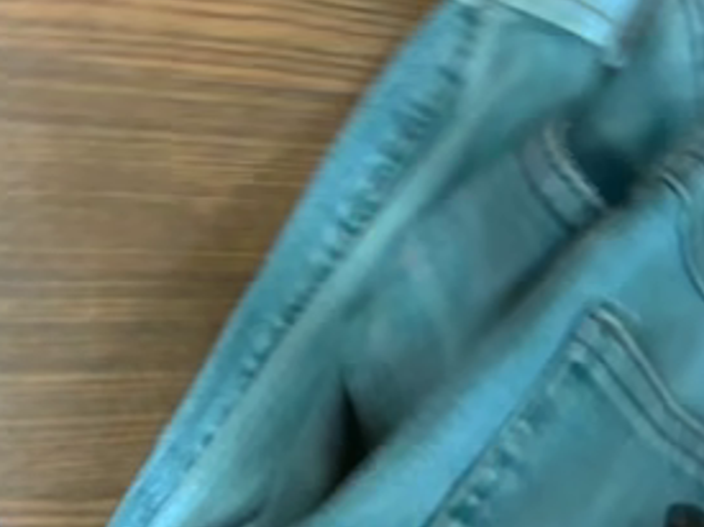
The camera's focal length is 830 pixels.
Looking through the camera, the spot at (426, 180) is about 22.0 cm away.
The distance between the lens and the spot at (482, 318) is 22.1 cm.
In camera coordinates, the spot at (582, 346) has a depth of 22.1 cm.
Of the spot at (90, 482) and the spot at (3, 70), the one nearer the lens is the spot at (3, 70).
